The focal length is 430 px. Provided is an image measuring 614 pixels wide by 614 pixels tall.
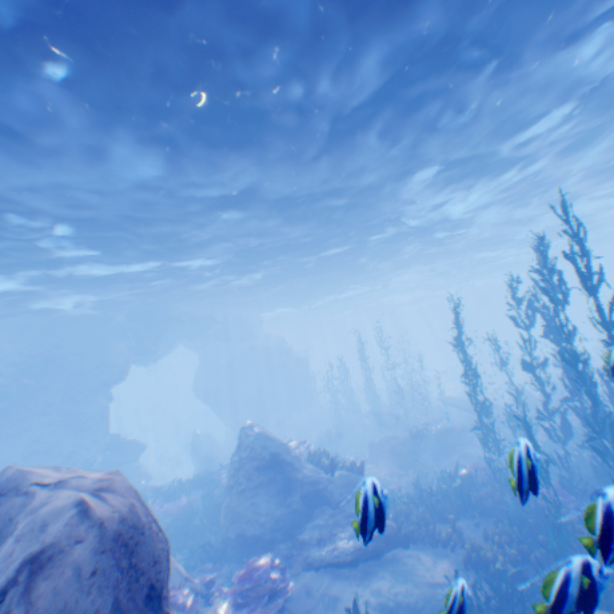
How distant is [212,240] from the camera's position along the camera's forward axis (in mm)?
19713

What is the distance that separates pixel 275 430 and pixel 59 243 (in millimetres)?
24462

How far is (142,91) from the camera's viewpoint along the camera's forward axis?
9226 mm

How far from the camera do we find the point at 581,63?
36.6 ft

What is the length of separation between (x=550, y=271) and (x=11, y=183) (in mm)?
14836

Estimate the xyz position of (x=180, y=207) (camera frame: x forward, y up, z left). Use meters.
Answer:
(15.52, 3.70, 4.52)

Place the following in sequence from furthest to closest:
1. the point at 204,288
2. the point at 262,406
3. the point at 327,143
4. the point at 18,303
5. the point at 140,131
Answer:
the point at 262,406
the point at 204,288
the point at 18,303
the point at 327,143
the point at 140,131

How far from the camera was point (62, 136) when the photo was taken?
10.3 meters

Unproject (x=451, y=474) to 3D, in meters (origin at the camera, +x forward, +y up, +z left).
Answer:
(16.23, -6.10, -5.44)

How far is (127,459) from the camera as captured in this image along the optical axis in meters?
30.1

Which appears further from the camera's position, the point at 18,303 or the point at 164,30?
the point at 18,303

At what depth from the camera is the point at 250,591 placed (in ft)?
31.9

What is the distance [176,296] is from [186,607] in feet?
69.7

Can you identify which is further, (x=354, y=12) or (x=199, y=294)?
(x=199, y=294)

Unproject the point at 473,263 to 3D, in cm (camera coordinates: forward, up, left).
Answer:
(4224, 461, -1704)

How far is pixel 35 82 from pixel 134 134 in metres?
2.48

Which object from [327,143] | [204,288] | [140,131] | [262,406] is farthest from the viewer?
[262,406]

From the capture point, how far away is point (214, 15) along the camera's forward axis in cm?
755

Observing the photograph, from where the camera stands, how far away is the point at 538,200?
80.1ft

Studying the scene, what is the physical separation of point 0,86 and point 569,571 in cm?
1153

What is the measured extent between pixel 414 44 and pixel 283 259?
55.8ft

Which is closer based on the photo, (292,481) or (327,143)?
(327,143)

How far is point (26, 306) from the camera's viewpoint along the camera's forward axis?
78.5 ft
